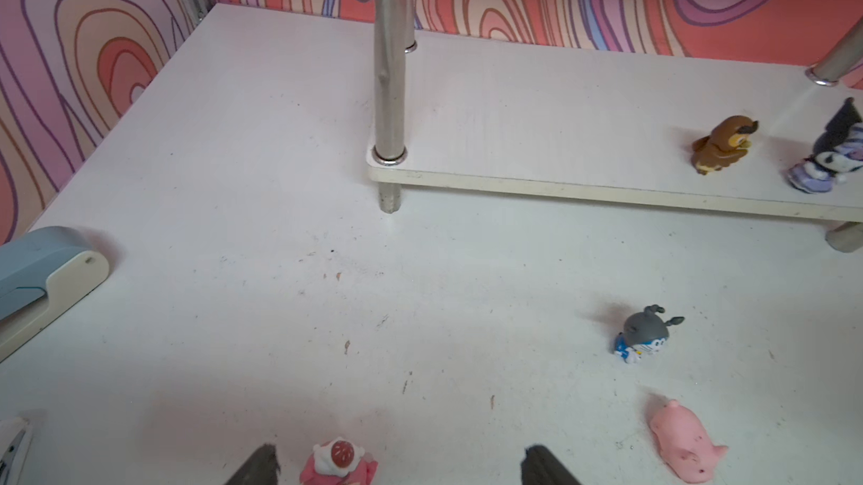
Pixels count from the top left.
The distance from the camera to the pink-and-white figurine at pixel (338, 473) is 20.0 centimeters.
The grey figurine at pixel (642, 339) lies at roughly 26.8 centimeters from the camera.
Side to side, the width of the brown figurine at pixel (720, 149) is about 3.0 centimeters.
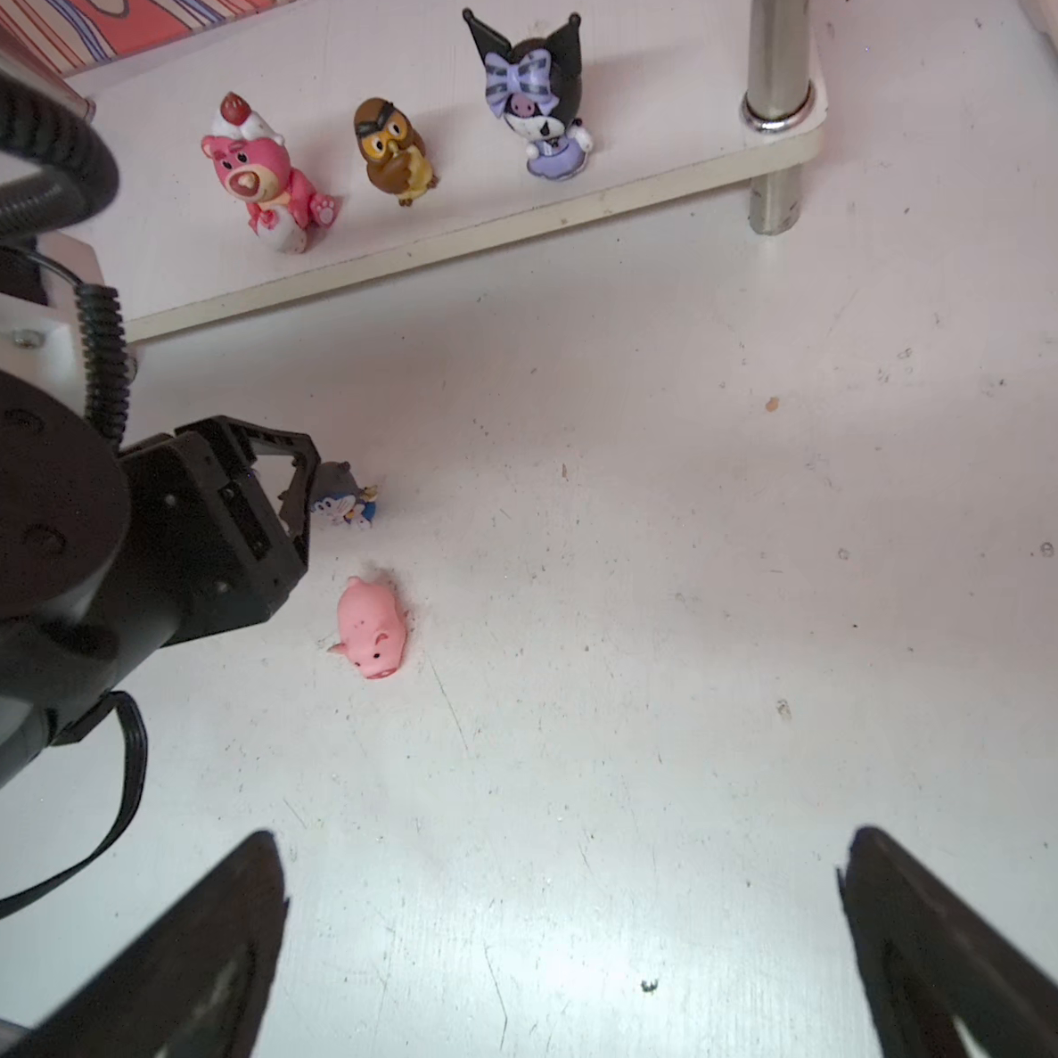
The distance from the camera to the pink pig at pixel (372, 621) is 31.3 centimeters.
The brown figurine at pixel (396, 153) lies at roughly 29.4 centimeters from the camera.
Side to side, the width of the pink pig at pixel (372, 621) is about 3.5 centimeters.
